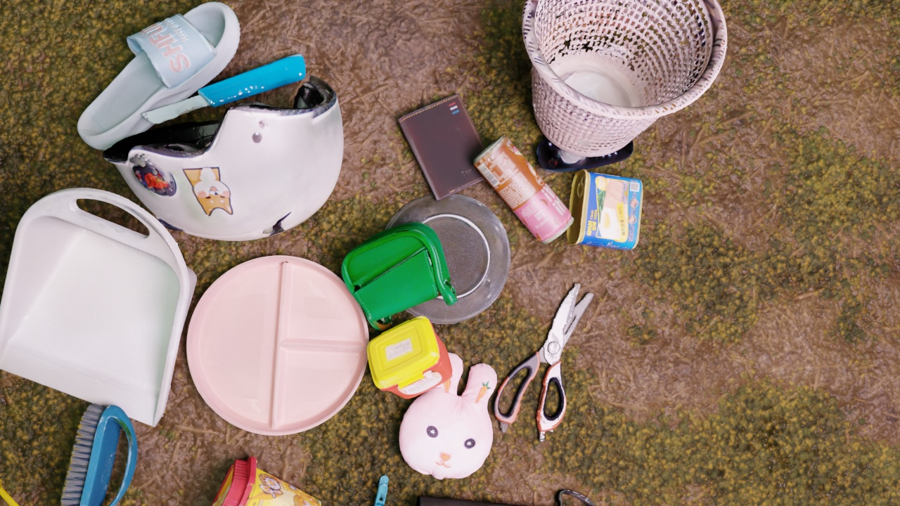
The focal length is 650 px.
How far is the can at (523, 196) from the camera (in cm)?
85.5
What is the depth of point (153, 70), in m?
0.76
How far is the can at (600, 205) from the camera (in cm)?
87.3
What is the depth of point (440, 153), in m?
0.86
